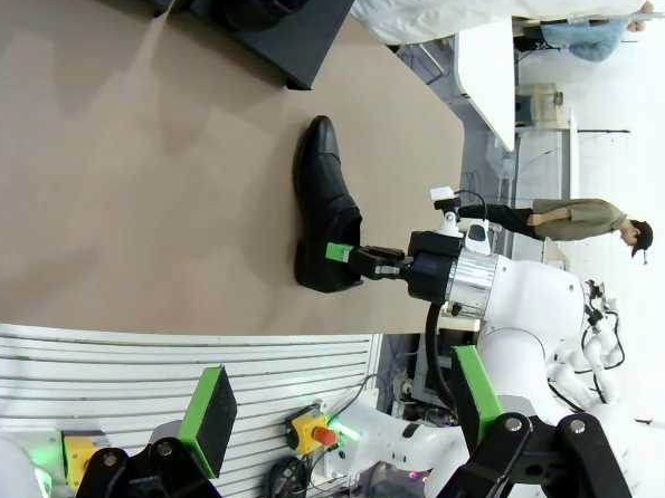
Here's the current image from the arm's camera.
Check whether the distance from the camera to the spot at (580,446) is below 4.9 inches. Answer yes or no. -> yes
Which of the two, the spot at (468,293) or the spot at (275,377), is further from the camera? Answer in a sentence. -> The spot at (275,377) is further.
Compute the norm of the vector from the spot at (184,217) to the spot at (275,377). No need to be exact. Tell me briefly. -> 18 inches
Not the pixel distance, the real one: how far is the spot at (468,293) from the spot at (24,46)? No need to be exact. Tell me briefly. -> Around 23 inches, point to point.
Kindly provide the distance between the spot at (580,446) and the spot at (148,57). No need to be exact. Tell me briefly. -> roughly 21 inches
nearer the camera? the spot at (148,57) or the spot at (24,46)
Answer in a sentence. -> The spot at (24,46) is closest.
